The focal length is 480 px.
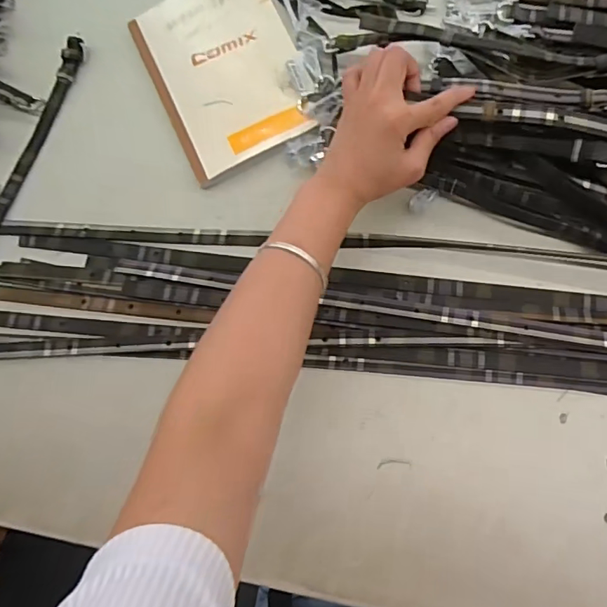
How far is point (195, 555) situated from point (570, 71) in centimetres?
45.7

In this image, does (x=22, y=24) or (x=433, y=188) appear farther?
(x=22, y=24)

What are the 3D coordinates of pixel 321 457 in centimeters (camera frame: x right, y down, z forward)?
(2.0, 13.9, 43.0)

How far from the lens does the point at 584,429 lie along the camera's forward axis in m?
0.387

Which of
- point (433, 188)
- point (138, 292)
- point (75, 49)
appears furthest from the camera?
point (75, 49)

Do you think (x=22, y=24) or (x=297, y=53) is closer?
(x=297, y=53)

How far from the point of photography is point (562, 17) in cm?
43.8

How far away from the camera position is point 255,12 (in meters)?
0.520

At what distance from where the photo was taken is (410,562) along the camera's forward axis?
1.301 feet

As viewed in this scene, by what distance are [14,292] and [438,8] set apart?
51.7 cm

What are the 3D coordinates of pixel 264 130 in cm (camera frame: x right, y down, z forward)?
(-3.5, -17.6, 50.3)

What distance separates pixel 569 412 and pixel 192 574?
0.335 metres

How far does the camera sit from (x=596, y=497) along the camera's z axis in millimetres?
375

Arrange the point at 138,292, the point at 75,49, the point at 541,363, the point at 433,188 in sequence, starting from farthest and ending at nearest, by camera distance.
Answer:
the point at 75,49 → the point at 138,292 → the point at 433,188 → the point at 541,363

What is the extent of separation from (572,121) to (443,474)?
319 millimetres

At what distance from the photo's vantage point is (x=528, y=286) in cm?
42.4

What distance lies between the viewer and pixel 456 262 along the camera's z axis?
45.0 cm

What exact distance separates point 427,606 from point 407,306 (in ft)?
0.842

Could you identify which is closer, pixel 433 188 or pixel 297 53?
pixel 433 188

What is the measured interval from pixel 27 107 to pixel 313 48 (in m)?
0.312

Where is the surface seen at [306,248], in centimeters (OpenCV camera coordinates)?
(0.5, -4.1, 36.1)

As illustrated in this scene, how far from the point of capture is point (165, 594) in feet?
0.676

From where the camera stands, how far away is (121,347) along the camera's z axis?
500 mm
